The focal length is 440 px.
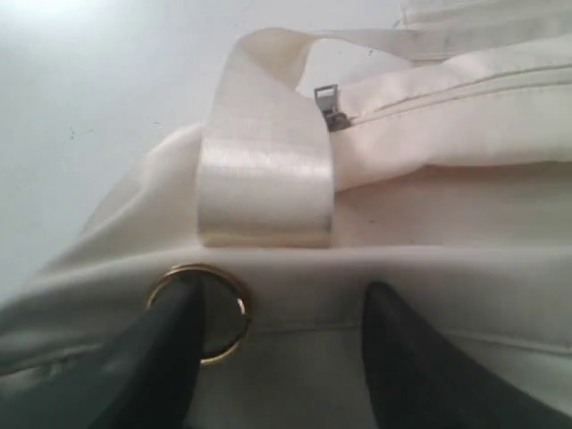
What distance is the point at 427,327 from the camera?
94 mm

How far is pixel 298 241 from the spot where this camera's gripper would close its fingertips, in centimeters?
2.0

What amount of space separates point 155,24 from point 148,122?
84 mm

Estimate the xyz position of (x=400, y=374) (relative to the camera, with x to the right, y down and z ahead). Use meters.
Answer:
(0.023, 0.036, 0.089)

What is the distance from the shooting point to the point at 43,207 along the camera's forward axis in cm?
31.6

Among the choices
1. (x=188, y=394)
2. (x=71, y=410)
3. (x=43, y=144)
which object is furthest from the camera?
(x=43, y=144)

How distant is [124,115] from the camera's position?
32.1 cm

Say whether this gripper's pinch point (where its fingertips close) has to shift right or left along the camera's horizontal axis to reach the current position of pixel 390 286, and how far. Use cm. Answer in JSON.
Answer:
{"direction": "right", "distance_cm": 2.8}

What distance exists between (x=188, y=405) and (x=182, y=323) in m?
0.02

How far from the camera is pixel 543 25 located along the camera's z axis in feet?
0.80

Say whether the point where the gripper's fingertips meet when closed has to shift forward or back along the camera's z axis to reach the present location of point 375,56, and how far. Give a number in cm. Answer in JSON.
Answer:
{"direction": "forward", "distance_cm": 15.4}

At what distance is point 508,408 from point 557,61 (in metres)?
0.14

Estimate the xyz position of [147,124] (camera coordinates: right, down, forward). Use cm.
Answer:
(-9.7, -5.0, 31.2)

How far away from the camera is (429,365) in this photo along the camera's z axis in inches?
3.09

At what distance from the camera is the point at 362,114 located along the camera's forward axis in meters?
0.18

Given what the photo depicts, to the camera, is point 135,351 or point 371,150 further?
point 371,150

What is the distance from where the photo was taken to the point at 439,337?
90 mm

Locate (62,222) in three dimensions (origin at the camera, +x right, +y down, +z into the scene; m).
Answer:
(-0.154, 0.019, 0.307)

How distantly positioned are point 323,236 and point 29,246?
0.27 metres

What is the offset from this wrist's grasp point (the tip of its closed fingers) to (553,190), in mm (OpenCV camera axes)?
(85, -34, 19)

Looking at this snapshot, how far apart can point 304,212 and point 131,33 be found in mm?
290

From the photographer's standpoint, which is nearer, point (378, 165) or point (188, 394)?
point (188, 394)

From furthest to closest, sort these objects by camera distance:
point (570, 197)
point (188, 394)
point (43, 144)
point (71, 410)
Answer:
1. point (43, 144)
2. point (570, 197)
3. point (188, 394)
4. point (71, 410)

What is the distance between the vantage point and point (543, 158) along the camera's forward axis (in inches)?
5.57

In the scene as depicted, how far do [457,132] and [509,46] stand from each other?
0.178ft

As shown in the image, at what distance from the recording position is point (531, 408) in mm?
66

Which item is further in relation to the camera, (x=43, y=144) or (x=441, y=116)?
(x=43, y=144)
